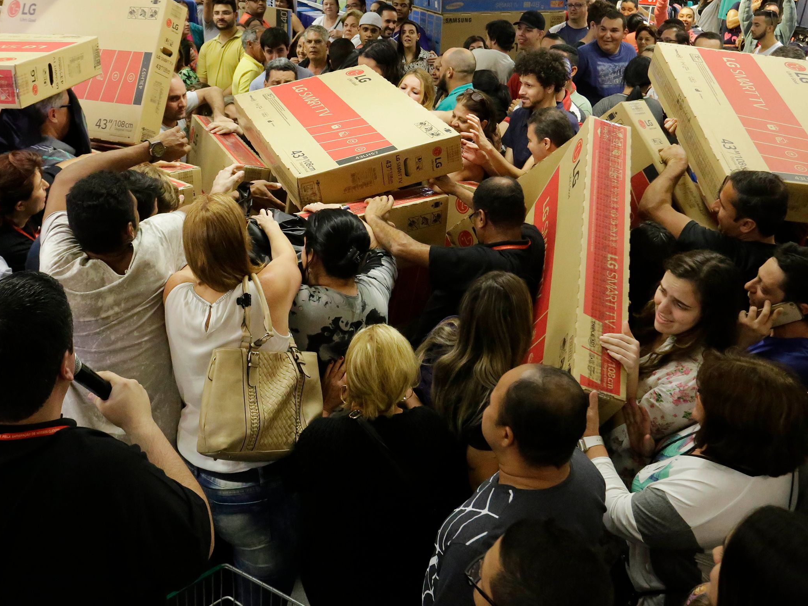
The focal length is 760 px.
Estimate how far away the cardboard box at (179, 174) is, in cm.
345.5
